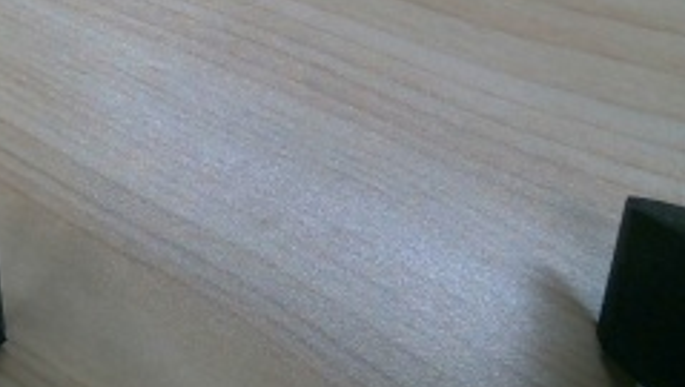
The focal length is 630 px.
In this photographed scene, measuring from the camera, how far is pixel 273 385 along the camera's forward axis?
0.095 meters

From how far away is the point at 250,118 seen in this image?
11.3 centimetres

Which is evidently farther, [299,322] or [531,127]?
[531,127]

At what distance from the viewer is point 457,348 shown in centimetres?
10.1

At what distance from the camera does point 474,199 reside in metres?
0.112

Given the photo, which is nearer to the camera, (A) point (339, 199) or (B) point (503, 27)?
(A) point (339, 199)

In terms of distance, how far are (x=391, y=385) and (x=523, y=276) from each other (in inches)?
1.12

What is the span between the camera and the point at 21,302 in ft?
0.308

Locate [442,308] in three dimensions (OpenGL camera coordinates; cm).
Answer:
(1.5, -1.8, -10.3)

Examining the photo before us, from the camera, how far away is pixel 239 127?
0.368 ft

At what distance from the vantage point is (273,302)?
0.100 meters

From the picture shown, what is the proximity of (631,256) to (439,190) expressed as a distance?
0.113 feet

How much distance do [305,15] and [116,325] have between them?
0.230 feet

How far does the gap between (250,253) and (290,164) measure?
0.059 feet

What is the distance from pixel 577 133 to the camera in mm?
121

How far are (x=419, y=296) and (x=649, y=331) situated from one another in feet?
0.105

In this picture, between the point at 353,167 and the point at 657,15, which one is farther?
the point at 657,15

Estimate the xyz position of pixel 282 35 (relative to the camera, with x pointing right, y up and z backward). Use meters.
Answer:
(-0.012, 0.031, -0.122)

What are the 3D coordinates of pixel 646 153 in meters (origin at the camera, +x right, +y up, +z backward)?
(0.053, 0.007, -0.121)

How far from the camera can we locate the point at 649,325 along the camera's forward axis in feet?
0.276
